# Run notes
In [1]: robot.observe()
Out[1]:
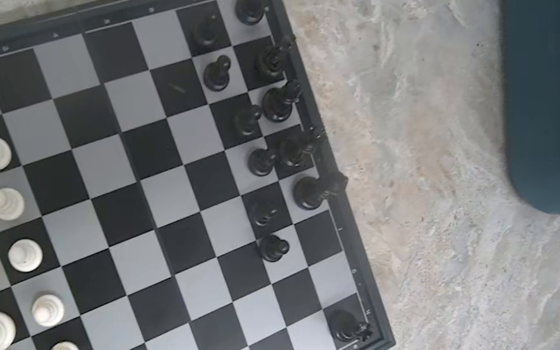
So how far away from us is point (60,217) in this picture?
I'd say 22.8 centimetres.
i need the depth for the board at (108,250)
The board at (108,250) sits about 23.4 centimetres away.
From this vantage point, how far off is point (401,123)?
34.8 centimetres, roughly.
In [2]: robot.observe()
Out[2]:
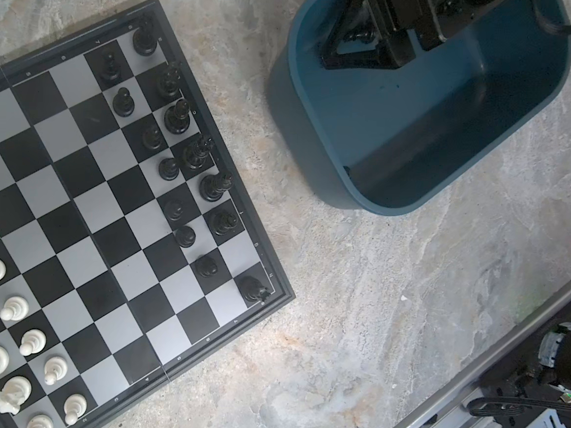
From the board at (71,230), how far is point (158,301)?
It's about 8.2 centimetres.
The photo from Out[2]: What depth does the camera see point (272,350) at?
Estimated at 30.0 centimetres.
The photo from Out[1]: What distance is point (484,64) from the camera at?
Roughly 38.6 centimetres from the viewpoint.
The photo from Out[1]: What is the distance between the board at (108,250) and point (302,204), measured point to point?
Somewhere around 12.1 centimetres.
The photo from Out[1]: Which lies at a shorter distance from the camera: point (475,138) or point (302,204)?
Point (302,204) is the nearer one.
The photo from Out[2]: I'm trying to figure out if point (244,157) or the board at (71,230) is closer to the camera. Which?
Going with the board at (71,230).
